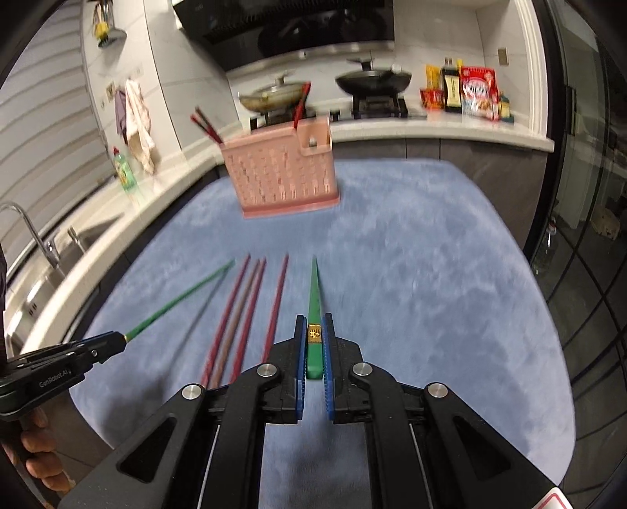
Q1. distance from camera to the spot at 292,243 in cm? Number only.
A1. 35.4

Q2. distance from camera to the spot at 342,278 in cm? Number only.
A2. 28.4

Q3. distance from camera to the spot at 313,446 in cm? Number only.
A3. 15.3

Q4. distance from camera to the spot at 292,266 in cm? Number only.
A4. 31.5

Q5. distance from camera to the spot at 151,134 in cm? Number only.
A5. 72.9

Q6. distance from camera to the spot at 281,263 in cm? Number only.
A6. 32.4

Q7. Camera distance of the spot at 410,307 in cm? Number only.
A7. 23.7

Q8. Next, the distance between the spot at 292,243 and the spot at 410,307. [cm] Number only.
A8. 19.2

